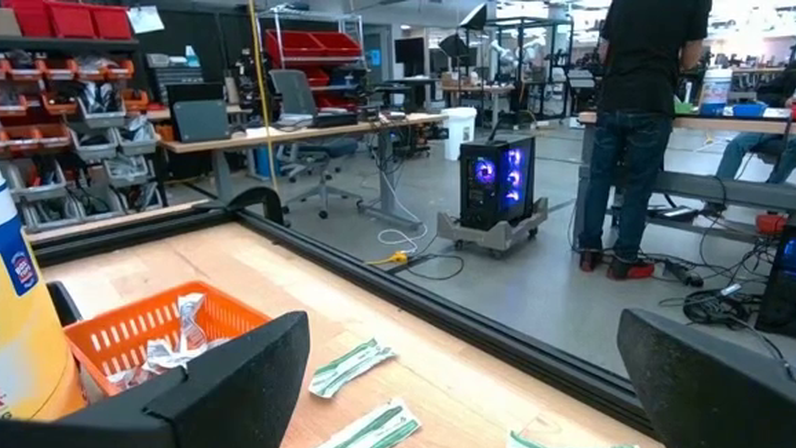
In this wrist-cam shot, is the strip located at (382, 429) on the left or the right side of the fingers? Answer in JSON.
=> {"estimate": "left"}
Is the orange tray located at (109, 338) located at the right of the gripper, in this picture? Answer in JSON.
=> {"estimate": false}
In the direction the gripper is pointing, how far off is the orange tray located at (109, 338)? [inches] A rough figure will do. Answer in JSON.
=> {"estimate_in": 8}
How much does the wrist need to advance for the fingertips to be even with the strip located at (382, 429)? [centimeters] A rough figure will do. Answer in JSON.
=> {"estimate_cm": 16}
